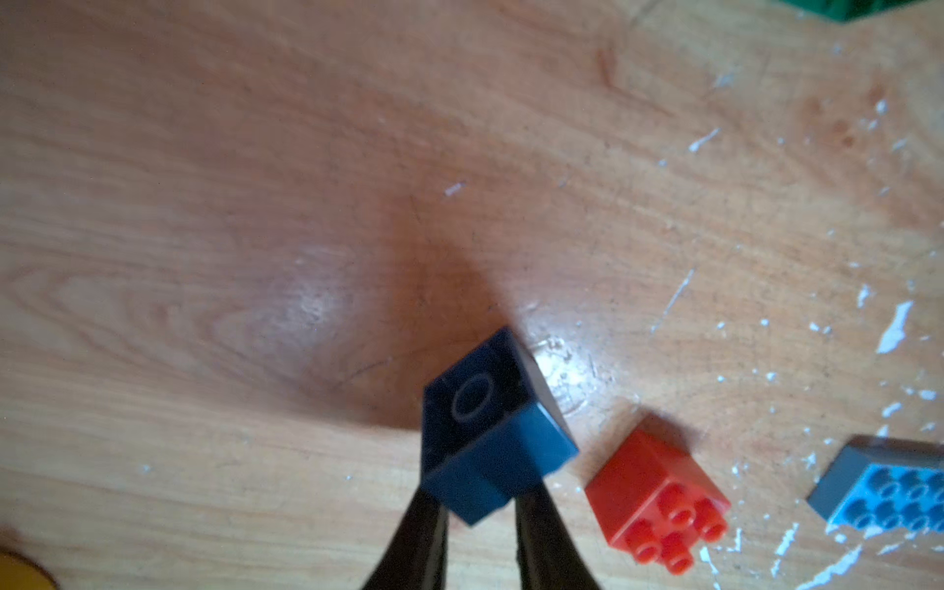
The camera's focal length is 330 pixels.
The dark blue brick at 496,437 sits 3 cm from the gripper's fingertips.
